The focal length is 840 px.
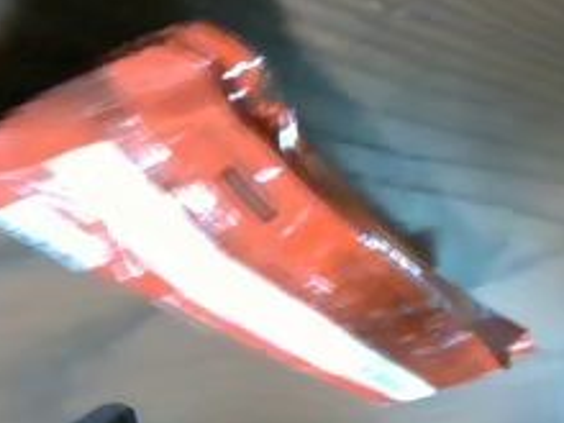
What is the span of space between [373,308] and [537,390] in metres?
0.222

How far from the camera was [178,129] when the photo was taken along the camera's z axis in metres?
0.121

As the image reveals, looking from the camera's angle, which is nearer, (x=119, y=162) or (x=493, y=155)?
(x=119, y=162)

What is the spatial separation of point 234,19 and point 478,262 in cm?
13.7

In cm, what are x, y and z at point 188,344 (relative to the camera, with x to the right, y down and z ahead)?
(-2.0, 3.0, 20.0)

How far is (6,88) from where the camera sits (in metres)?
0.132

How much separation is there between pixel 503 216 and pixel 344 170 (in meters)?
0.076

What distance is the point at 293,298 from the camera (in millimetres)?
162

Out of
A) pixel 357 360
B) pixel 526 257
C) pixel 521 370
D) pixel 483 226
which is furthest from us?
pixel 521 370

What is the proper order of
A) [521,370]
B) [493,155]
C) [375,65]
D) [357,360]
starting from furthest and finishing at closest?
[521,370], [493,155], [357,360], [375,65]

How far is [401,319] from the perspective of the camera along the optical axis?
0.607 feet

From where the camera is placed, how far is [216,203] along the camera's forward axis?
13.4 centimetres

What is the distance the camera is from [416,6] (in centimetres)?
16.4

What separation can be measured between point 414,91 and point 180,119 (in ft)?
0.253

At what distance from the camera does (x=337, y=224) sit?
15.2 centimetres

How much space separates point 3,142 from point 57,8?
0.022m

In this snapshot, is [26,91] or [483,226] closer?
[26,91]

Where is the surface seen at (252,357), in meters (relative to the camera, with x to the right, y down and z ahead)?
(-0.006, 0.037, 0.218)

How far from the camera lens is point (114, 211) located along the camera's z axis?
5.18 inches

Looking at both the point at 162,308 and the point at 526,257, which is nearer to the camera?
the point at 162,308

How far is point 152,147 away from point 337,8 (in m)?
0.051

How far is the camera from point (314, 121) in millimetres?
172

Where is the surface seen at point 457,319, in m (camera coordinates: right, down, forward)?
(0.043, 0.026, 0.200)
